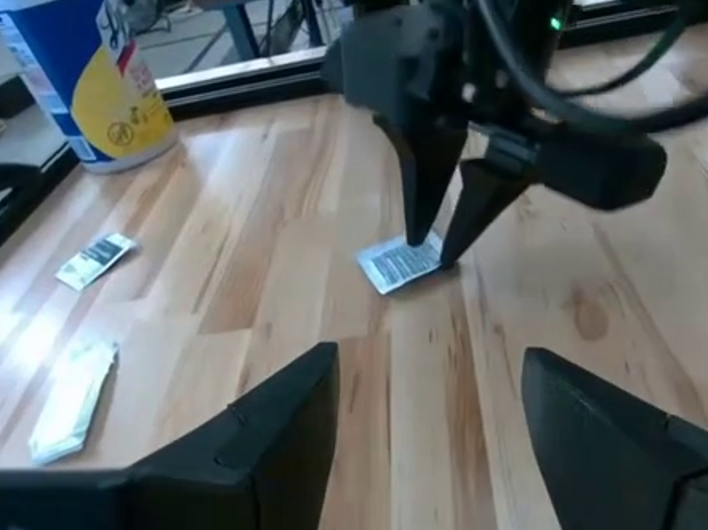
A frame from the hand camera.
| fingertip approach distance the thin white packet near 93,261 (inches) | 11.6 |
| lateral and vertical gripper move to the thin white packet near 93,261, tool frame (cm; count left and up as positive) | (25.1, -6.8) |
